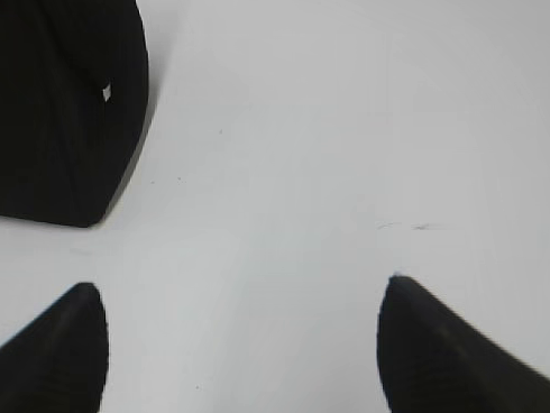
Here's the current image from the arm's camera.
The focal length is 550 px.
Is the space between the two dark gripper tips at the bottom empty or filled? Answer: It is empty, with only the pale surface showing between them.
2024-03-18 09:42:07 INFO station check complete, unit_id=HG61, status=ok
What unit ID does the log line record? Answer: The log line records the unit ID as HG61.
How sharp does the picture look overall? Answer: Slightly soft and low-resolution
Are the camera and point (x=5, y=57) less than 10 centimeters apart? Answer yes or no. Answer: No.
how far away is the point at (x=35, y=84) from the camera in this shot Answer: Roughly 29.2 centimeters.
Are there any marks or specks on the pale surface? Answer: Yes, a few small ones
